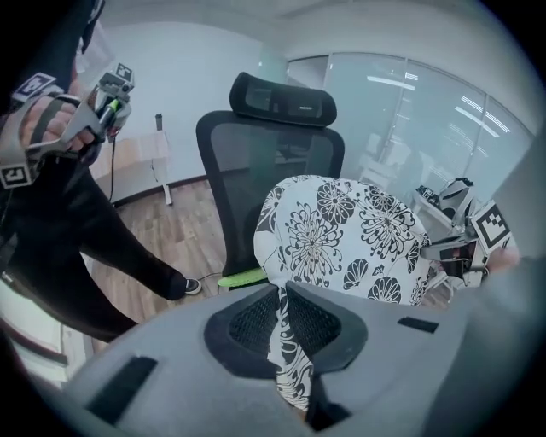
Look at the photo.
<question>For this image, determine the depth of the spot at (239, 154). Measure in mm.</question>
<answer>I'd estimate 328 mm.</answer>
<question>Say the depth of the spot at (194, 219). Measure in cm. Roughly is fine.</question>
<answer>I'd say 128 cm.</answer>
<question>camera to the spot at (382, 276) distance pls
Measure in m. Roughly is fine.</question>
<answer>Looks like 0.16 m.</answer>
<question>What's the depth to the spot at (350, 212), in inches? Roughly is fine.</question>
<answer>7 in, roughly.</answer>
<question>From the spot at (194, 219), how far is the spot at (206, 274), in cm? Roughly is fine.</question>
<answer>Somewhere around 70 cm.</answer>
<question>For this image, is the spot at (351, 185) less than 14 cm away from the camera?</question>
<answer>No.</answer>
